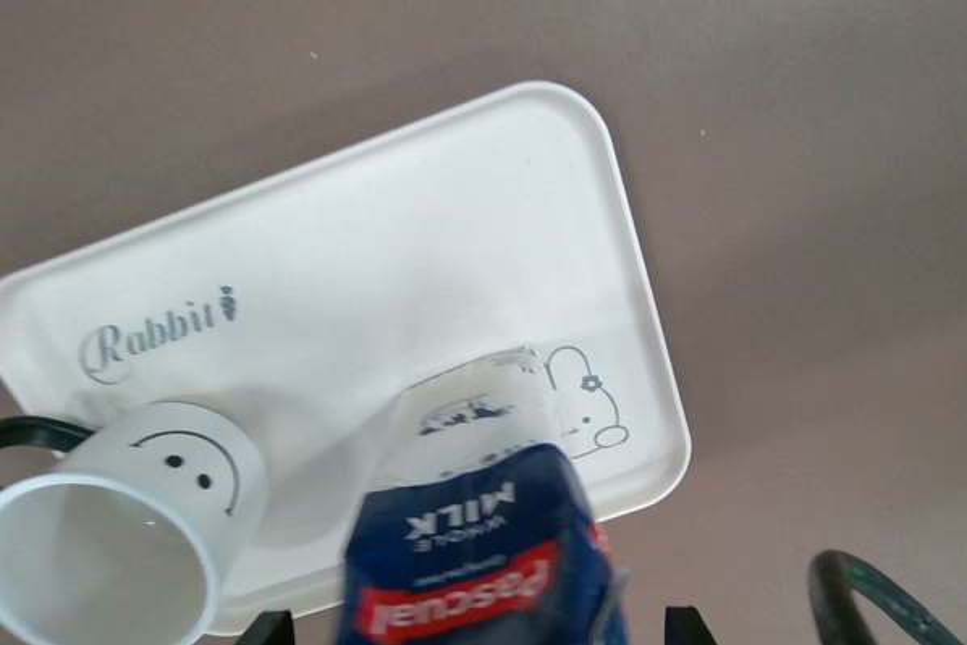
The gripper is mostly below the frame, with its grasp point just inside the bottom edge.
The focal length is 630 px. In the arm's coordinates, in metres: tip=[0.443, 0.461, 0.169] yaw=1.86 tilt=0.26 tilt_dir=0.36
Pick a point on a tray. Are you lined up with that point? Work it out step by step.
Tray: at (405, 243)
Going straight down, the gripper lands at: (489, 390)
Error right in the image ≈ -0.036 m
Error up in the image ≈ 0.074 m
Image right, in the arm's axes = (cos(yaw), sin(yaw)) = (cos(1.86), sin(1.86)) = (-0.285, 0.958)
Image up, in the arm's axes = (-sin(yaw), cos(yaw)) = (-0.958, -0.285)
Move = error right × image right + error up × image up = -0.036 × (-0.285, 0.958) + 0.074 × (-0.958, -0.285) = (-0.061, -0.056) m
Goal = tip + move = (0.443, 0.461) + (-0.061, -0.056) = (0.382, 0.405) m
Distance to move = √((-0.061)² + (-0.056)²) = 0.083 m
Lined up (within 0.02 m)? 0.083 ≥ 0.02, so no
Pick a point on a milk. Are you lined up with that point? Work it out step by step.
Milk: at (469, 600)
Going straight down, the gripper lands at: (489, 390)
Error right in the image ≈ -0.001 m
Error up in the image ≈ 0.016 m (measured parallel to the ground, though from here the point appears below the landing spot)
Image right, in the arm's axes = (cos(yaw), sin(yaw)) = (cos(1.86), sin(1.86)) = (-0.285, 0.958)
Image up, in the arm's axes = (-sin(yaw), cos(yaw)) = (-0.958, -0.285)
Move = error right × image right + error up × image up = -0.001 × (-0.285, 0.958) + 0.016 × (-0.958, -0.285) = (-0.015, -0.006) m
Goal = tip + move = (0.443, 0.461) + (-0.015, -0.006) = (0.428, 0.455) m
Distance to move = √((-0.015)² + (-0.006)²) = 0.016 m
Lined up (within 0.02 m)? 0.016 < 0.02, so yes
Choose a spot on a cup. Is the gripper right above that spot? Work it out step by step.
Cup: at (114, 550)
Going straight down, the gripper lands at: (489, 390)
Error right in the image ≈ -0.173 m
Error up in the image ≈ -0.055 m
Image right, in the arm's axes = (cos(yaw), sin(yaw)) = (cos(1.86), sin(1.86)) = (-0.285, 0.958)
Image up, in the arm's axes = (-sin(yaw), cos(yaw)) = (-0.958, -0.285)
Move = error right × image right + error up × image up = -0.173 × (-0.285, 0.958) + (-0.055) × (-0.958, -0.285) = (0.102, -0.150) m
Goal = tip + move = (0.443, 0.461) + (0.102, -0.150) = (0.545, 0.311) m
Distance to move = √(0.102² + (-0.150)²) = 0.181 m
Lined up (within 0.02 m)? 0.181 ≥ 0.02, so no
